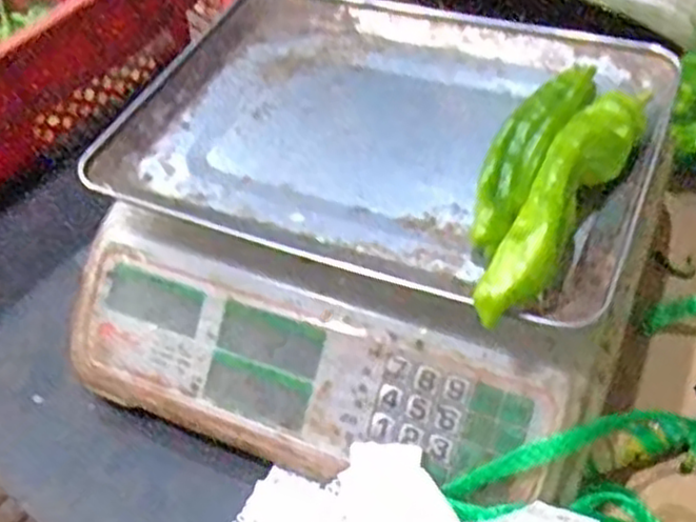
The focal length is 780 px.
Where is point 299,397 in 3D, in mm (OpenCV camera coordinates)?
(-29, 82, 466)

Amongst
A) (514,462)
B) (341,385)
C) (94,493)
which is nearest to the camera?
(514,462)

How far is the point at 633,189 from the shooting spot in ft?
1.413

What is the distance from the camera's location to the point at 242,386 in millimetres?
476

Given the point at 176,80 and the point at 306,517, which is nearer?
the point at 306,517

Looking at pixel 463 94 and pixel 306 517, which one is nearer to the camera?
pixel 306 517

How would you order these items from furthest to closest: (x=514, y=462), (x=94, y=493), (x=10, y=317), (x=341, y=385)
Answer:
1. (x=10, y=317)
2. (x=94, y=493)
3. (x=341, y=385)
4. (x=514, y=462)

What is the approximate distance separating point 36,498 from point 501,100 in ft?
1.321

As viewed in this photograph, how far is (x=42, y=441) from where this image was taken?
528mm

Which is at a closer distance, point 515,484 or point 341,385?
point 515,484

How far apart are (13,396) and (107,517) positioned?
121 mm

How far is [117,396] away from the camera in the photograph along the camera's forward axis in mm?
501

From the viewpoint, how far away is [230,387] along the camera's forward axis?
479 mm

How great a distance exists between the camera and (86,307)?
0.510 metres

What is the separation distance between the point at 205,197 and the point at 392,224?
0.388 ft

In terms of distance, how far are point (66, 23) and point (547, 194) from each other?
1.482 ft

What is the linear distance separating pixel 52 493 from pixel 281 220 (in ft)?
0.780

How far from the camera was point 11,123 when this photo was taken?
0.659 metres

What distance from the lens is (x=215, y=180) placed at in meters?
0.488

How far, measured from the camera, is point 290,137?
51.1 cm

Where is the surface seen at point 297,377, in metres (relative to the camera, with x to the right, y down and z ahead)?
(-0.030, 0.069, 0.464)

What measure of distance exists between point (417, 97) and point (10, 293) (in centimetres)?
34.0

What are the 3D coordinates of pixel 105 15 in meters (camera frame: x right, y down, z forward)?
(-0.213, -0.216, 0.678)
